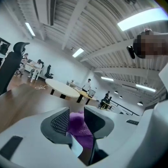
The camera sees the point at (102, 89) at a depth of 5.48 metres.
Looking through the camera, the point at (95, 39) is about 1.64 metres away.
Depth comparison of the point at (46, 54) and the point at (93, 65): the farther is the point at (93, 65).
Measured from the camera, the point at (43, 64) is 2.59 metres away.
Straight-line distance, the point at (43, 64) to the point at (95, 39): 3.36 metres.
